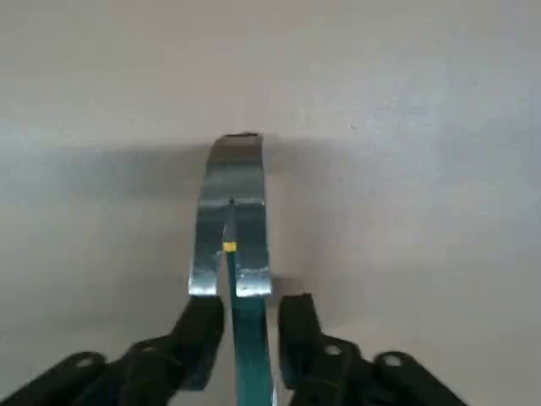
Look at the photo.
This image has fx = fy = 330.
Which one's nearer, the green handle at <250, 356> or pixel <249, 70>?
The green handle at <250, 356>.
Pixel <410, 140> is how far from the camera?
Roughly 7.1 in.
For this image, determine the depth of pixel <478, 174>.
Roughly 7.2 in.
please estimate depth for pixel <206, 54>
Roughly 6.9 in.
